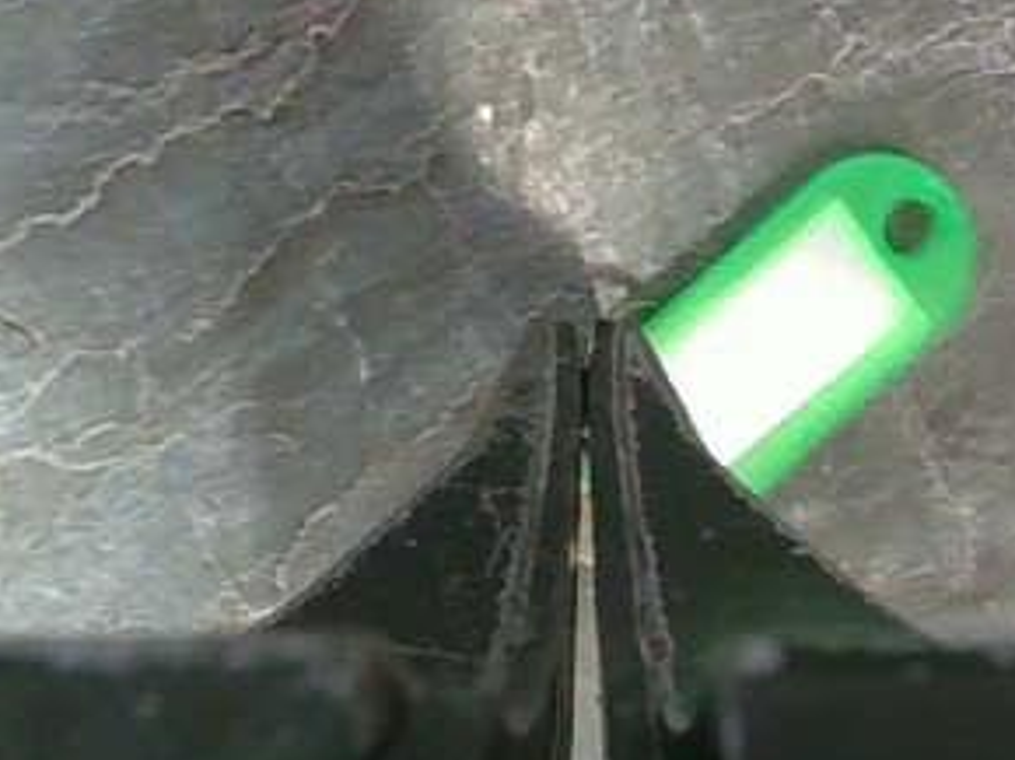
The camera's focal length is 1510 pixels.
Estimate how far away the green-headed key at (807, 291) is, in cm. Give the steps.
Physical size ≈ 2.3 cm
Opposite edges: (753, 225), (886, 387)
Size in pixels = √((886 − 753)² + (387 − 225)²) = 210 px
Distance from the camera = focal length × physical size ÷ size in pixels = 1510 × 2.3 ÷ 210 = 16.5 cm
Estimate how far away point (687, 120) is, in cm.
15.5
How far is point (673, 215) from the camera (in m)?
0.16
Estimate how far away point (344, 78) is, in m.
0.14
